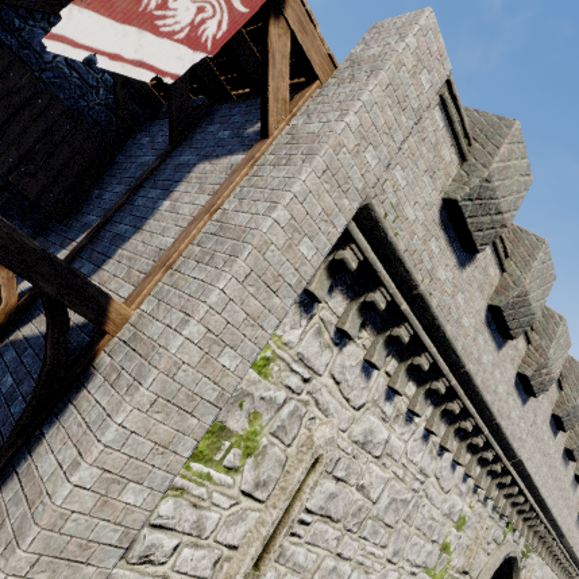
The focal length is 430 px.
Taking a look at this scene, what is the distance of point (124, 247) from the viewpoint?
6101 millimetres

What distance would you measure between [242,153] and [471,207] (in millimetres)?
3621

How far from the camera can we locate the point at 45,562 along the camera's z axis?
12.4 ft

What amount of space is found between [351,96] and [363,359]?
3960 mm

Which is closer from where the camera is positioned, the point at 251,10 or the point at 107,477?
the point at 107,477

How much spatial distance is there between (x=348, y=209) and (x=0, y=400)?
477 cm

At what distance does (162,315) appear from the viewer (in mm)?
4532

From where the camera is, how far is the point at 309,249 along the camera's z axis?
4.98m

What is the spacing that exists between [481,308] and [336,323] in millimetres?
3673

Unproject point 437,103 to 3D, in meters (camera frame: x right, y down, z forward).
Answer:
(2.14, -2.69, 6.01)

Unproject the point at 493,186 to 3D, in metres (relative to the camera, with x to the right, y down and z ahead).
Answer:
(3.20, -1.62, 6.58)

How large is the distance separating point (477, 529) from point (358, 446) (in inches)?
294

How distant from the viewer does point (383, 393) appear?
7623mm

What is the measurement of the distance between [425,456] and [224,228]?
7.05 m

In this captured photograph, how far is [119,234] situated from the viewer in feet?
21.4

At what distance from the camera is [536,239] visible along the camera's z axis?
343 inches

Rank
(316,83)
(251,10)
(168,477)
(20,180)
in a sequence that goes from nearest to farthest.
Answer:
(168,477) < (251,10) < (316,83) < (20,180)

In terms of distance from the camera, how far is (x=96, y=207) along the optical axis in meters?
7.89

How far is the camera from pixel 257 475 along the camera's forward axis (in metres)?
5.96

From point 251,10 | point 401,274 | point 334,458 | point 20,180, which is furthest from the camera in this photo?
point 20,180

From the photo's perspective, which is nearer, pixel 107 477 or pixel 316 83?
pixel 107 477

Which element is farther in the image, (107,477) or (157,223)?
(157,223)

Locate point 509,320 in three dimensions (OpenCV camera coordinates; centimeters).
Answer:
(449, 61, 868)
